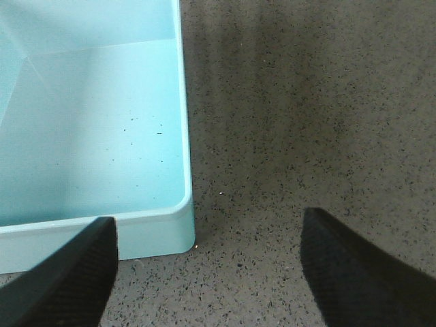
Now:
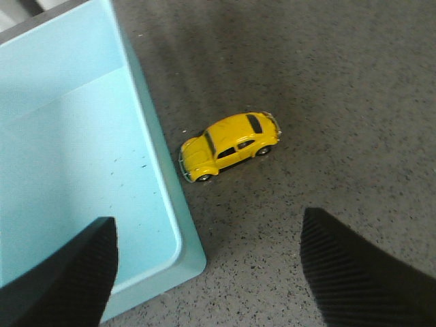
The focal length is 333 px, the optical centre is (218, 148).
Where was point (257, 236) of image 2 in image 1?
[253, 236]
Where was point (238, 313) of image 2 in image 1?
[209, 305]
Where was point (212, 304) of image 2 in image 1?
[185, 288]
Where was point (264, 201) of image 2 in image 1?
[270, 204]
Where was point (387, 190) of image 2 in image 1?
[401, 233]
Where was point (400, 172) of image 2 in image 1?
[418, 218]
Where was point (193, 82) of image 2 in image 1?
[231, 73]
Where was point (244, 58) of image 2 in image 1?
[288, 68]
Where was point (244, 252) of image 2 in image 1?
[235, 247]
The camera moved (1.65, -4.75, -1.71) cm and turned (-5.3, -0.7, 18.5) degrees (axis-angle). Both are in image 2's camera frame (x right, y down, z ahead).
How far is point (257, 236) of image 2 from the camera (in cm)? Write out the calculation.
In image 1: (253, 236)
Lens distortion: small
Corrected for the turn = (253, 236) rotated by (5.3, 0.7, -18.5) degrees = (277, 188)
Disparity in y = 188 - 236 = -48 px
Pixels from centre = 188 - 148 = 40 px
Depth = (focal length × move down - pixels from centre × move ahead) / disparity = (333 × (-4.75) - 40 × (-1.71)) / (-48) = (-1581.75 - (-68.4)) / (-48) = -1513.35 / (-48) = 31.5 cm
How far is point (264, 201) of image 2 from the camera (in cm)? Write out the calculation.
In image 1: (270, 204)
Lens distortion: small
Corrected for the turn = (270, 204) rotated by (5.3, 0.7, -18.5) degrees = (284, 154)
Disparity in y = 154 - 201 = -47 px
Pixels from centre = 154 - 148 = 6 px
Depth = (focal length × move down - pixels from centre × move ahead) / disparity = (333 × (-4.75) - 6 × (-1.71)) / (-47) = (-1581.75 - (-10.26)) / (-47) = -1571.49 / (-47) = 33.4 cm
